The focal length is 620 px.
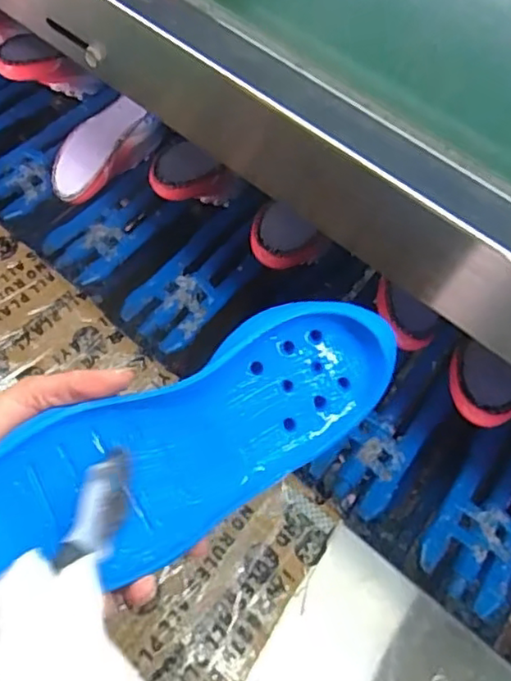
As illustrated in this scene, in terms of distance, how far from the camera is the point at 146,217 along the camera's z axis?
81.0 centimetres

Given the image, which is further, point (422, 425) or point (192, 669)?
point (422, 425)

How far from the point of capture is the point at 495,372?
2.092 feet

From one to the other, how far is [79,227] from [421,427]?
1.590 feet

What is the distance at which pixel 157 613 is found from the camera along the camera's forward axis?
23.08 inches

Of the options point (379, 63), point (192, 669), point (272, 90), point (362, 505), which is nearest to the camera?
point (272, 90)

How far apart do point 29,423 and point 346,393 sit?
0.545 feet

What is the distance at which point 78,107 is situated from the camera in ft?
2.78

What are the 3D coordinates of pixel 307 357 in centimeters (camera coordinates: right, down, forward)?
(2.7, 0.8, 34.1)

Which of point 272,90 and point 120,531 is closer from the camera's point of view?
point 120,531

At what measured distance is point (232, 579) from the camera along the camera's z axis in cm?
60.5

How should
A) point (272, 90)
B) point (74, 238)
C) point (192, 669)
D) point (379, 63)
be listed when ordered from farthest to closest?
point (74, 238) > point (192, 669) > point (379, 63) > point (272, 90)

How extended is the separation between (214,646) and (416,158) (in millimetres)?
450

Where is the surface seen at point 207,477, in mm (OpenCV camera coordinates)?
(-26, 69, 332)

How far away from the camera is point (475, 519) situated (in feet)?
2.30

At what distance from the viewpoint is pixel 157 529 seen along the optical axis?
0.33m

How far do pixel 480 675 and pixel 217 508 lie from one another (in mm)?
414

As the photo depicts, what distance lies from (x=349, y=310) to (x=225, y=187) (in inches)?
17.86

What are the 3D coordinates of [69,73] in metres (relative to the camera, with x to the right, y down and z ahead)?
(-0.249, -0.358, 0.780)

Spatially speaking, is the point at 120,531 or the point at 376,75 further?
the point at 376,75

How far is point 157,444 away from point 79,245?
49.1 centimetres

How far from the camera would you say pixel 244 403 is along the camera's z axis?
33.5cm

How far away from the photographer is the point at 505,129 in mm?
386
